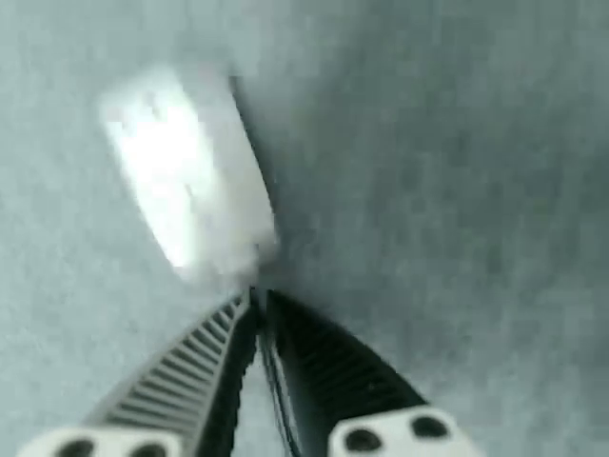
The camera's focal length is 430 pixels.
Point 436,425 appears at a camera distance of 7.3 cm.
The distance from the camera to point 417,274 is 12.2 cm.
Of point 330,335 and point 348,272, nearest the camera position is point 330,335.
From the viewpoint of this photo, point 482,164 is 10.9 cm away.
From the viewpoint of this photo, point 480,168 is 11.0 cm away.
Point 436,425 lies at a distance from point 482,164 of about 6.5 cm.
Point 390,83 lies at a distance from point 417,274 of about 5.2 cm.
